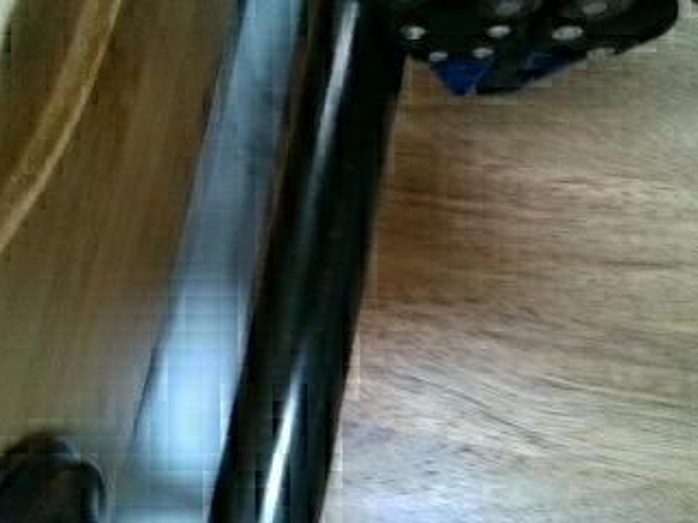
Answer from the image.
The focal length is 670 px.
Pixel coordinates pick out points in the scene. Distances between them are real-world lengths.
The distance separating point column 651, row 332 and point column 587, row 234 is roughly 34 millimetres.
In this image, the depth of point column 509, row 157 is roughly 209 millimetres.
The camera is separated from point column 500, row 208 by 206 millimetres.
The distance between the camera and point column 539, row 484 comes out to 190 millimetres.
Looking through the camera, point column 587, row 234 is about 204 millimetres away.
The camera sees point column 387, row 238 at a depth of 204 millimetres.
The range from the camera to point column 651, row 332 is 198 millimetres.
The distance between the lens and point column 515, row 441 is 193 millimetres.
